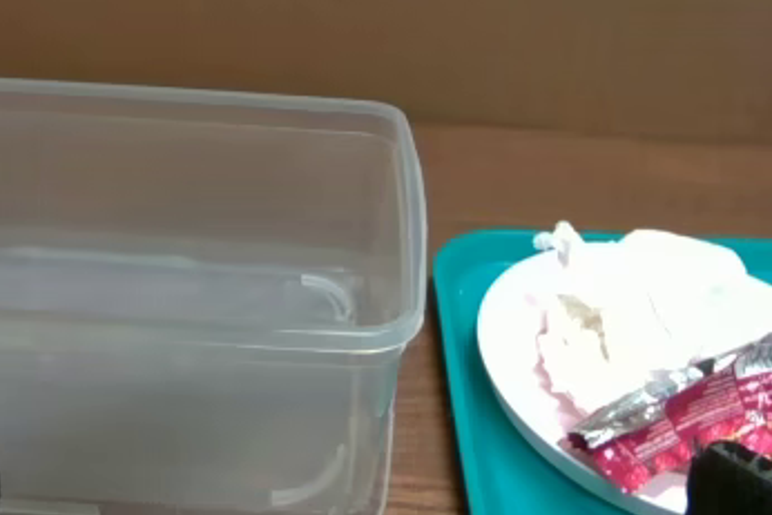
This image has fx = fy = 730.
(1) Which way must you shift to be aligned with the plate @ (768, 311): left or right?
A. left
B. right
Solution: B
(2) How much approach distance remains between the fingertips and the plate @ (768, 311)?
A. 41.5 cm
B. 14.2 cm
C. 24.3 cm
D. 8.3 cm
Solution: C
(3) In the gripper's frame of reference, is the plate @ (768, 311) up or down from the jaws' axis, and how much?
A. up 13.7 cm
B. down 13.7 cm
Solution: B
